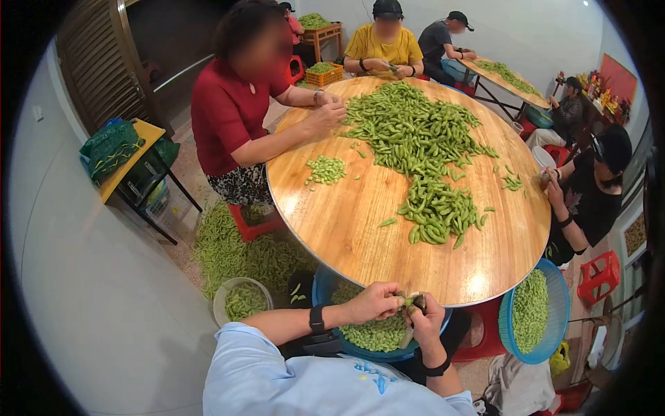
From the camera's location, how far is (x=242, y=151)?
2.070ft

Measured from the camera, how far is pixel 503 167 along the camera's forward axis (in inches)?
24.02

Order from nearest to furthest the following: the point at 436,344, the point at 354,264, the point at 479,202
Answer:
the point at 436,344 → the point at 354,264 → the point at 479,202

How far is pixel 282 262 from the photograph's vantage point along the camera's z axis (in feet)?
3.640

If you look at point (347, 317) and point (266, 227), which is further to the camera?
point (266, 227)

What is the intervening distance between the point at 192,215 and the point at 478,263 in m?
1.838

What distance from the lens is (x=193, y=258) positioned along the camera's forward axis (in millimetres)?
1257

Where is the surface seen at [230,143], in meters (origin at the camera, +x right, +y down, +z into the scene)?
(-0.354, -0.192, 0.638)

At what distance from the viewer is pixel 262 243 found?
3.946ft

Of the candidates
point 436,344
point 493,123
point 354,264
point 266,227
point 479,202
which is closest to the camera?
point 436,344

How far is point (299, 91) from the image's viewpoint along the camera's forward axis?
2.714ft

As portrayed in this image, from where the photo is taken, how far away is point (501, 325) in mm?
457

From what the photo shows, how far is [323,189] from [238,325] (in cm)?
40.2

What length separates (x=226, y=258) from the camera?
3.949 feet

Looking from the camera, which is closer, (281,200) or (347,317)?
(347,317)

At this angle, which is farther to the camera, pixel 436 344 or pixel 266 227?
pixel 266 227

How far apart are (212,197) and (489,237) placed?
1824mm

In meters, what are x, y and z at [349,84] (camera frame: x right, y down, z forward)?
(0.071, -0.587, 0.965)

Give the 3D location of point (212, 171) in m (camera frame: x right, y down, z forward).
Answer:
(-0.535, -0.128, 0.803)

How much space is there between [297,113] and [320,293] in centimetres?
69.2

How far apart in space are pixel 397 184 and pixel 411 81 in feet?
2.683

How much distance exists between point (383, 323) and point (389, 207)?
0.334 meters

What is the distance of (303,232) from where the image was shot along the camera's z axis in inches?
20.11
